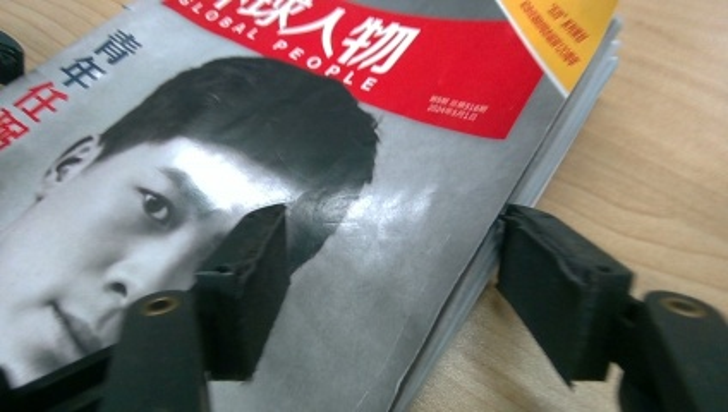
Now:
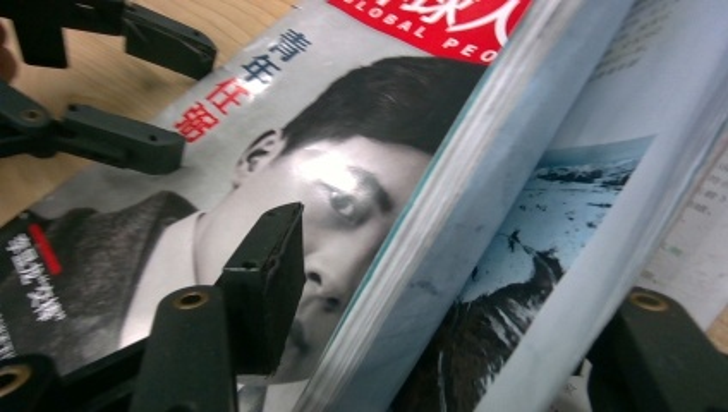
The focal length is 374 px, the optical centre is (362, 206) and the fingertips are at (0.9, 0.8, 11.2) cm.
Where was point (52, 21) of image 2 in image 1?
out of view
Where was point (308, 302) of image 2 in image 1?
[110, 316]
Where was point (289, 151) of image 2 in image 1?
[105, 158]
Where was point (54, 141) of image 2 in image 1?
out of view
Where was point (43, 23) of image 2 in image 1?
out of view
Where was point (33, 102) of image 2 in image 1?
out of view
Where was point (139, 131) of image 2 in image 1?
out of view
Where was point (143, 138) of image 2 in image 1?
out of view
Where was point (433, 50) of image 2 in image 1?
[264, 51]
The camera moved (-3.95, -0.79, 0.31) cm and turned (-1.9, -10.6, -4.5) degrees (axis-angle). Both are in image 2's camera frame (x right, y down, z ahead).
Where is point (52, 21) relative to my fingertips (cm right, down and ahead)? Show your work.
In image 1: out of view, so can't triangulate
Depth by eye ≈ 16.4 cm
Right of the camera = (x − centre x) × depth ÷ focal length = (52 − 362) × 16.4 ÷ 374 = -13.6 cm
Down from the camera = (y − centre y) × depth ÷ focal length = (21 − 206) × 16.4 ÷ 374 = -8.1 cm
Offset = (right, down, depth) − fingertips = (-13.6, -8.1, 16.4) − (0.9, 0.8, 11.2) = (-14.5, -8.9, 5.2) cm
If I closed now, would that point be between the fingertips? no
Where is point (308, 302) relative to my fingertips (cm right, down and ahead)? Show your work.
In image 1: (110, 316)
Lens distortion: small
With the camera's turn undone = (110, 316) rotated by (1.9, 10.6, 4.5) degrees = (196, 277)
Parallax in x = 196 − 308 = -112 px
Pixels from centre = 196 − 362 = -166 px
Depth = (focal length × move right − pixels from centre × move ahead) ÷ parallax = (374 × (-3.95) − (-166) × 0.31) ÷ (-112) = (-1477.3 − (-51.46)) ÷ (-112) = -1425.84 ÷ (-112) = 12.7 cm
Right of the camera = (x − centre x) × depth ÷ focal length = (308 − 362) × 12.7 ÷ 374 = -1.8 cm
Down from the camera = (y − centre y) × depth ÷ focal length = (302 − 206) × 12.7 ÷ 374 = 3.3 cm
Offset = (right, down, depth) − fingertips = (-1.8, 3.3, 12.7) − (0.9, 0.8, 11.2) = (-2.7, 2.5, 1.5) cm
If I closed now, would that point be between the fingertips? no
